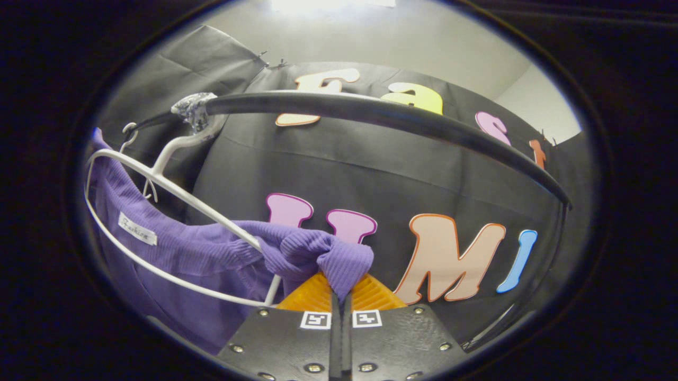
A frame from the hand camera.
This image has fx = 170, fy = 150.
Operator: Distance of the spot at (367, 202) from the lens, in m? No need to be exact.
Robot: 0.39m, roughly.
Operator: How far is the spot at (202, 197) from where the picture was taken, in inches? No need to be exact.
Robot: About 17in.
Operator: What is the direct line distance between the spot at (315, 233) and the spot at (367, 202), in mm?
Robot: Straight line: 281mm.
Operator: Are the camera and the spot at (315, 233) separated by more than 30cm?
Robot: No.
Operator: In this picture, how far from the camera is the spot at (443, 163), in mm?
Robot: Maybe 394mm.
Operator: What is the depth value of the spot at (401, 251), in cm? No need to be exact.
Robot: About 35cm from the camera.
